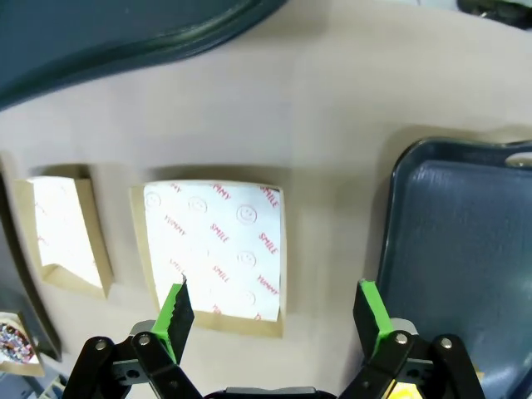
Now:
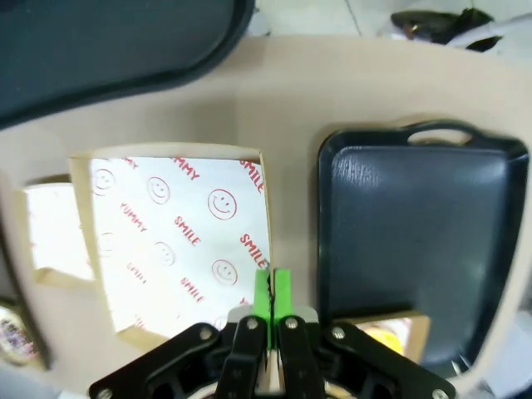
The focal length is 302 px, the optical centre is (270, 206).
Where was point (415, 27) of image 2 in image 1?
[484, 14]
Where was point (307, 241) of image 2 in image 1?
[362, 275]
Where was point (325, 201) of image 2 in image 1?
[392, 231]
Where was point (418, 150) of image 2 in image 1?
[514, 173]
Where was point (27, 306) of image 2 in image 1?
[39, 300]
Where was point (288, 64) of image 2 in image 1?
[356, 38]
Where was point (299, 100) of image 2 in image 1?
[370, 89]
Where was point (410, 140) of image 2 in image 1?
[508, 160]
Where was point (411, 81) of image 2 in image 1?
[514, 80]
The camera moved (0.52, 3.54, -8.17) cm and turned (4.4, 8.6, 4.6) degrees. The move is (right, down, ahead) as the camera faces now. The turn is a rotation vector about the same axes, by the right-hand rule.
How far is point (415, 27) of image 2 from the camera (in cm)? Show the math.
Same point in image 1: (484, 14)
Lens distortion: too large to triangulate
Depth by eye ≈ 89.4 cm
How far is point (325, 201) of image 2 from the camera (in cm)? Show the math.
Same point in image 1: (392, 231)
Lens distortion: too large to triangulate
Depth by eye ≈ 31.0 cm
